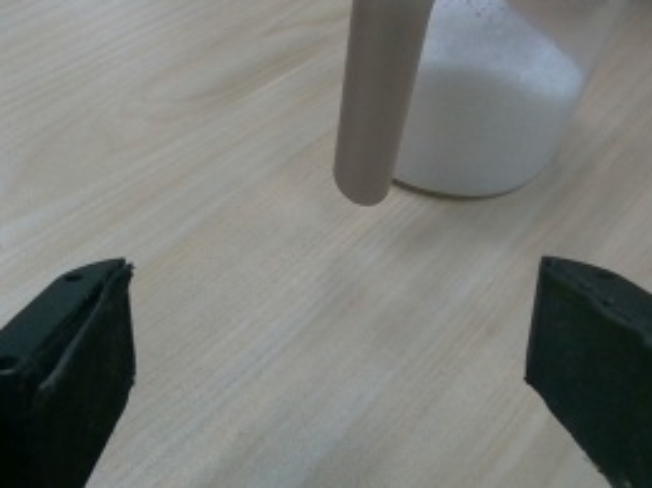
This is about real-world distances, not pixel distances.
Euclidean the point at (91, 177)–the point at (648, 456): 18.2 centimetres
Euclidean the point at (575, 416)–the point at (11, 33): 28.4 centimetres
Euclidean the point at (466, 358)–the point at (353, 265): 4.4 centimetres
